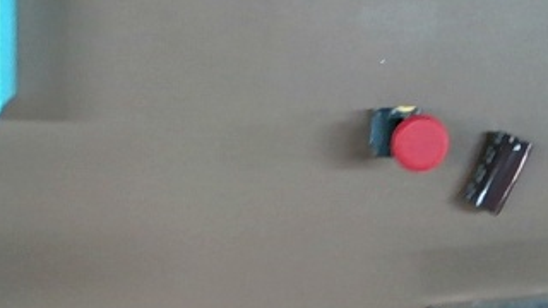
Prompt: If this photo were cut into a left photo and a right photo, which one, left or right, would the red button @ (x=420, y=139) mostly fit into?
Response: Right.

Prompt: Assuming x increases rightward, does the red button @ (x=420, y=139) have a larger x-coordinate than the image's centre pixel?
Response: Yes.

